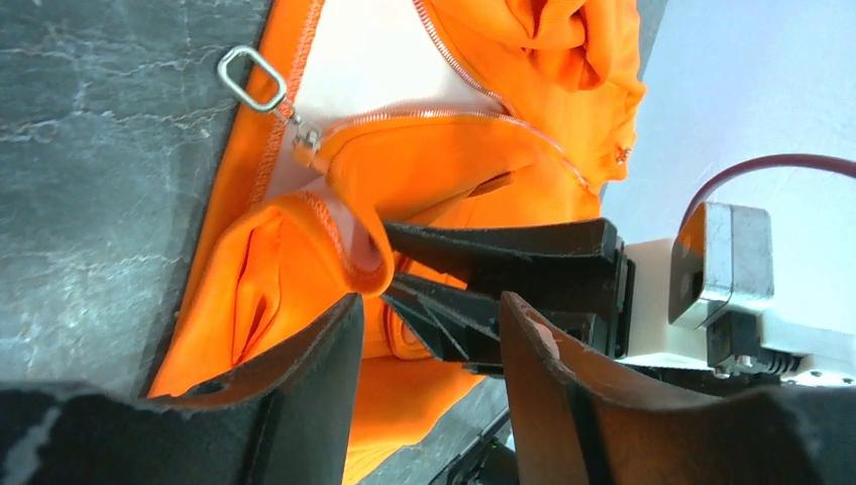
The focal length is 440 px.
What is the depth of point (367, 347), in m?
0.267
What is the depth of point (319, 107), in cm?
19.3
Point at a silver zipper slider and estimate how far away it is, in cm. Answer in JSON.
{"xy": [307, 136], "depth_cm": 19.1}
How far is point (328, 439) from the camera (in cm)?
9.9
